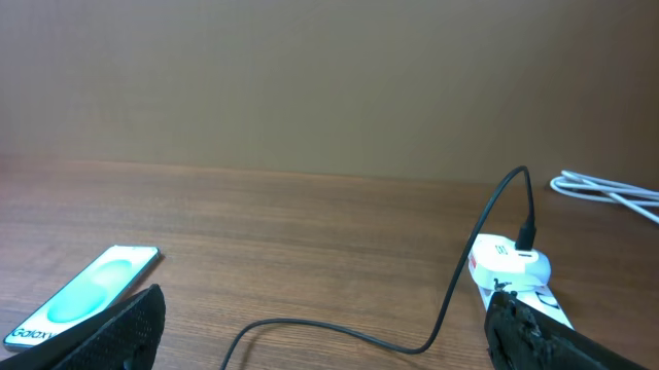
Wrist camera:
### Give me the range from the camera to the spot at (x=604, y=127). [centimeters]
I'd estimate 55.4 cm.

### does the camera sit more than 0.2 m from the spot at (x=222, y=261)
Yes.

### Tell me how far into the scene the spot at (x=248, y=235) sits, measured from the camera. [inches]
18.0 in.

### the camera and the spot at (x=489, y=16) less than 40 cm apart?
No.

